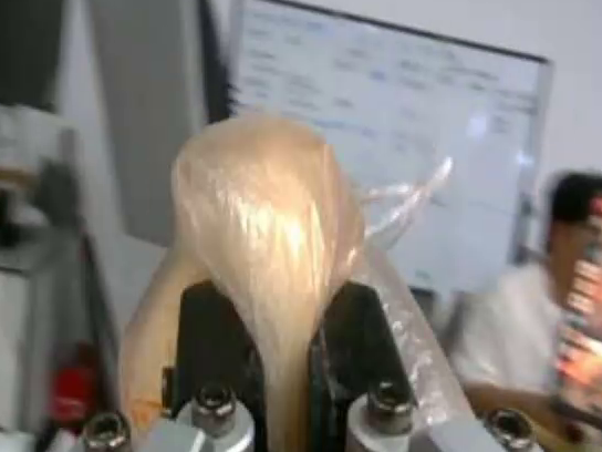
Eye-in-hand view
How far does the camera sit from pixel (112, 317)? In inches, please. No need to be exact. 106 inches.
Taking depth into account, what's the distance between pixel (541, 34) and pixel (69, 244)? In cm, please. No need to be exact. 249 centimetres.
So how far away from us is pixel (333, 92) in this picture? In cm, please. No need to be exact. 271 centimetres.
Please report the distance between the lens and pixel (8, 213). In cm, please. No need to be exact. 173 centimetres.
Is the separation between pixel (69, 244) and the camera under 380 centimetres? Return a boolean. True
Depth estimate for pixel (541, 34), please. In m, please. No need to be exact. 3.01 metres.
